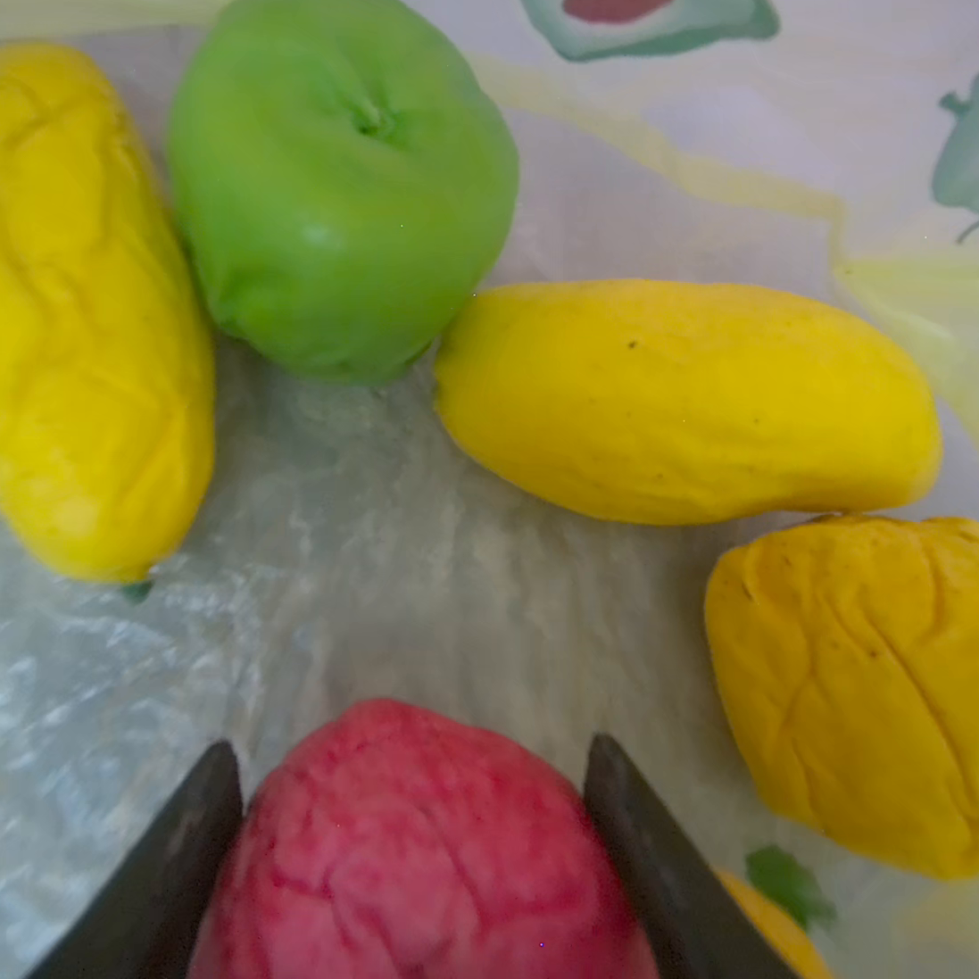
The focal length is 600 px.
Rotate the picture so its right edge becomes the top. Is the yellow mango at (681, 400) now above or below the pink ball at (411, 864)?
A) above B) below
A)
Suppose a lens blur is added that grows stronger with distance from the camera. Which of the pink ball at (411, 864) or the green pepper at (337, 177) would be less blurred?
A) the pink ball B) the green pepper
A)
If you covered the half of the photo that doesn't show the yellow mango at (681, 400), which half would stay visible, right or left?
A) right B) left
A)
To bring the orange-yellow round at (922, 696) to the middle of the view, should the image content be dragged right or left?
A) right B) left
B)
Which is nearer the right edge of the frame, the green pepper at (337, 177) or the orange-yellow round at (922, 696)?
A) the green pepper B) the orange-yellow round
B)
